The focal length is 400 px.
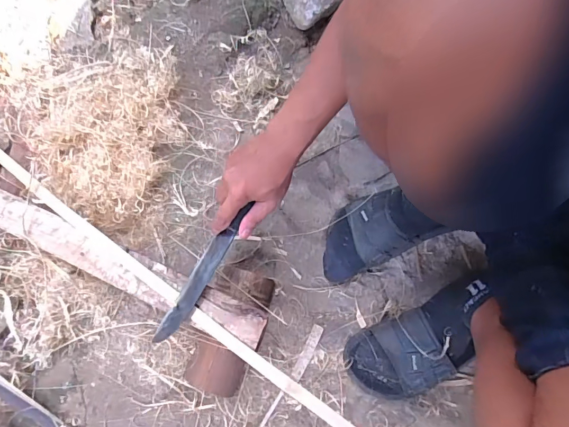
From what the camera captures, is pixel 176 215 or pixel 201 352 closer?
pixel 201 352

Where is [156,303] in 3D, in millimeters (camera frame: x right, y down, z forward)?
(-180, 127, 546)

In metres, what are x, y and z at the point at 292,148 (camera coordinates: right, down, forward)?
(0.009, -0.080, 0.488)

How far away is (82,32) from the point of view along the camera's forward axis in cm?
74.5

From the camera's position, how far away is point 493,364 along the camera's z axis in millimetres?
354

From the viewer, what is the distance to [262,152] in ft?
1.65

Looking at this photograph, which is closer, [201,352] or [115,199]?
[201,352]

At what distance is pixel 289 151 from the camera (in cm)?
49.0

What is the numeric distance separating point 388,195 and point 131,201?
0.41 metres

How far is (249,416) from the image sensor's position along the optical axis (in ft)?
1.88

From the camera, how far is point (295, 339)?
24.15 inches

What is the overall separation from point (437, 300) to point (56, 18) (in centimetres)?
84.5

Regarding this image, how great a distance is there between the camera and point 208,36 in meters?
0.71

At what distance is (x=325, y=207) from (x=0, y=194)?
524 mm

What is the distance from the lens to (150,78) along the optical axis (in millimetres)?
666

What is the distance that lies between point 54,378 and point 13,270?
186 millimetres

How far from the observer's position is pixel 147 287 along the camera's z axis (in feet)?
1.80

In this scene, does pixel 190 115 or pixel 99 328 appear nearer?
pixel 99 328

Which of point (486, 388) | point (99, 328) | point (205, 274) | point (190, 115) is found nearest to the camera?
point (486, 388)

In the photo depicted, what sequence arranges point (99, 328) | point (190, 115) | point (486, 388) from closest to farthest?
point (486, 388)
point (99, 328)
point (190, 115)

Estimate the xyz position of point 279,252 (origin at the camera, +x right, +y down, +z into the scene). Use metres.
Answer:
(-0.008, 0.064, 0.648)

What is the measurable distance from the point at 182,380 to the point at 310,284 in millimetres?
240

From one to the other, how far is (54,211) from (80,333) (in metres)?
0.19
